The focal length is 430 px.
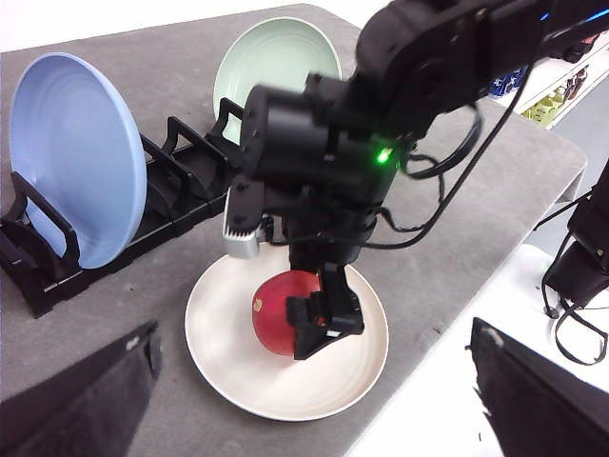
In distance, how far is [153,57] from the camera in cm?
78.2

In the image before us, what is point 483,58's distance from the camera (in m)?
0.236

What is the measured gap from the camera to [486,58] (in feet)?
0.775

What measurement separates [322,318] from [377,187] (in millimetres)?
114

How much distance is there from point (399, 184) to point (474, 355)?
0.570 m

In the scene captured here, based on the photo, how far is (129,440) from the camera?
0.344ft

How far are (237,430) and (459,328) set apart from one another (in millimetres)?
271

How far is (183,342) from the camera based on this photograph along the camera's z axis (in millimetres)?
421

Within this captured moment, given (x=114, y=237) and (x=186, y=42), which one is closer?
(x=114, y=237)

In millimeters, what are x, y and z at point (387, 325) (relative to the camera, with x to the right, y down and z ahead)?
(80, 109, 485)

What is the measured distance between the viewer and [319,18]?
3.559 ft

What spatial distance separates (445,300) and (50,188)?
46.3 centimetres

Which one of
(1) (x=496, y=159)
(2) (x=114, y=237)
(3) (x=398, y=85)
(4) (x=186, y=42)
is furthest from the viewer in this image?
(4) (x=186, y=42)

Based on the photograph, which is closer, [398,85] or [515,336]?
[398,85]

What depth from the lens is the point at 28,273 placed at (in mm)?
373

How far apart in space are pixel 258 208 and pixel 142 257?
235 millimetres

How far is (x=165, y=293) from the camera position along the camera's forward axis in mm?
455

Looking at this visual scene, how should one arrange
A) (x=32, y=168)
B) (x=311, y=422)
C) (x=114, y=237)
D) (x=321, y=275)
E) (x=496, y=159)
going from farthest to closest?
(x=496, y=159), (x=32, y=168), (x=114, y=237), (x=311, y=422), (x=321, y=275)

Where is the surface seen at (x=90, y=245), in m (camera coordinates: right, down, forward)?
(-0.228, 0.018, 0.439)

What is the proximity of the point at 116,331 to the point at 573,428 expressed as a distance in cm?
41.7

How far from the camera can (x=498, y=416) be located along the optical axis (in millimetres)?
106

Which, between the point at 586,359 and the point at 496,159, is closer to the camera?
the point at 586,359

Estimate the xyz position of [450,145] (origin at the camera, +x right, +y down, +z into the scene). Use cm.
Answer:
(24.4, -15.0, 78.9)
